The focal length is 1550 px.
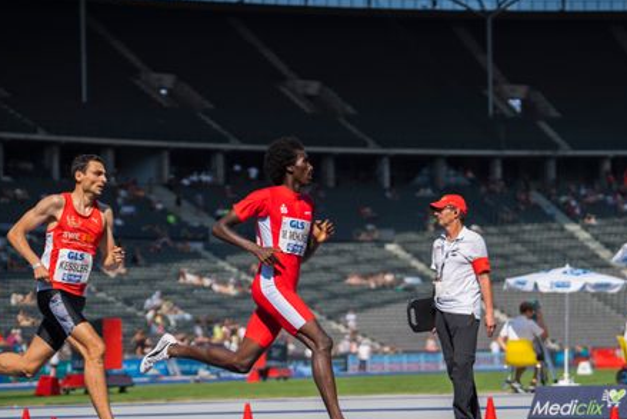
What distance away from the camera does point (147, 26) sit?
213 feet

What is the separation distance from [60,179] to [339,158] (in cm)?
1247

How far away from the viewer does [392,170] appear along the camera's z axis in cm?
6601

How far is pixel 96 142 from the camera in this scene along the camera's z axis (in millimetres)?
57673

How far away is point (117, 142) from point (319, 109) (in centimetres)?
1006

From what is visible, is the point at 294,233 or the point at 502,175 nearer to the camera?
the point at 294,233

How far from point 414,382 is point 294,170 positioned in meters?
24.5

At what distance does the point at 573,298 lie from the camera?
53.4 meters

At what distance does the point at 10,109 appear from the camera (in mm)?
56891

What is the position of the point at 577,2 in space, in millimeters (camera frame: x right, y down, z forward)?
(11816, -9263, 69293)

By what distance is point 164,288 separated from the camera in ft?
164

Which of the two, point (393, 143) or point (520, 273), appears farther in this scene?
point (393, 143)

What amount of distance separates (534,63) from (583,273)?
36.1 metres

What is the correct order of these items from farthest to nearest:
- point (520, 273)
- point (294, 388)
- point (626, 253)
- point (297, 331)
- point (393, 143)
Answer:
point (393, 143) > point (520, 273) > point (294, 388) > point (626, 253) > point (297, 331)

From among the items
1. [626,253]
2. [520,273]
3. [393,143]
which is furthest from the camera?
[393,143]

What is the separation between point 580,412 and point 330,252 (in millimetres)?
39664

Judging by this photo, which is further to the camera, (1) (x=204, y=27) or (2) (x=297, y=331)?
(1) (x=204, y=27)

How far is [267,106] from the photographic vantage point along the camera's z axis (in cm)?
6324

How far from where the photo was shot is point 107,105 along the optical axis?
59735mm

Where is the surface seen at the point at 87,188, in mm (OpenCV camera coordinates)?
(-1765, -168, 12194)

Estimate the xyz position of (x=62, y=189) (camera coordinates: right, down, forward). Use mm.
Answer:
(-9158, -729, 56818)

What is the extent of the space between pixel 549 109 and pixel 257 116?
42.6 feet

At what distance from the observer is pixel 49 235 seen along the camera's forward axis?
12097 millimetres
